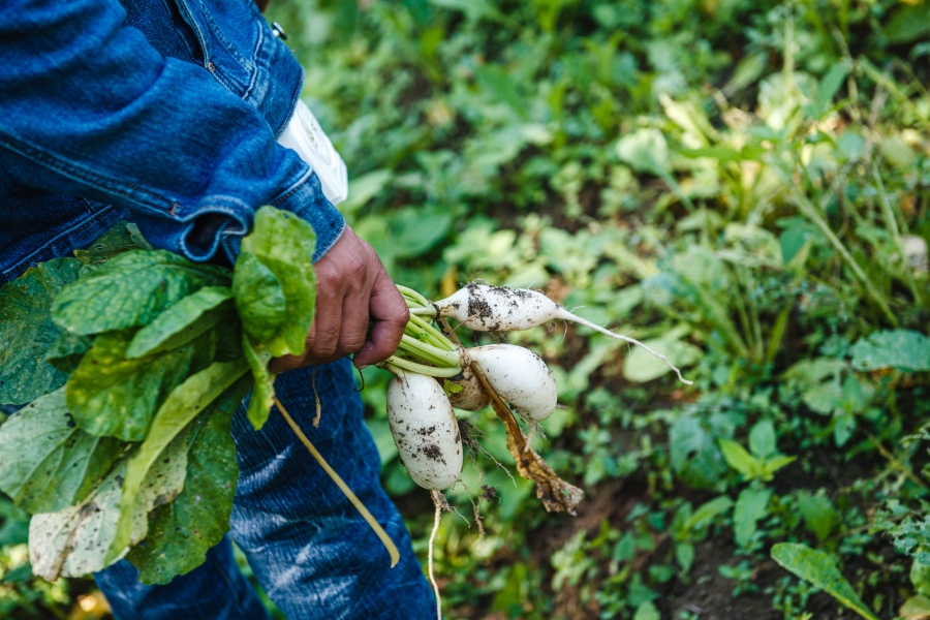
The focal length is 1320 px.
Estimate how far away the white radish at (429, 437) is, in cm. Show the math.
Endpoints: (411, 372), (438, 490)
True size ≈ 8.5 cm
Apparent size = √((438 - 411)² + (490 - 372)²) = 121 px
Distance = focal length × true size / apparent size = 1320 × 8.5 / 121 = 92.7 cm
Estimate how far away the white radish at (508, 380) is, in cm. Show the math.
Endpoints: (476, 347), (546, 418)
True size ≈ 7.3 cm
Apparent size = √((546 - 476)² + (418 - 347)²) = 100 px
Distance = focal length × true size / apparent size = 1320 × 7.3 / 100 = 96.4 cm
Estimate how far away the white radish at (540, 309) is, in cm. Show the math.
Endpoints: (433, 305), (679, 369)
True size ≈ 18.9 cm
Apparent size = √((679 - 433)² + (369 - 305)²) = 254 px
Distance = focal length × true size / apparent size = 1320 × 18.9 / 254 = 98.2 cm
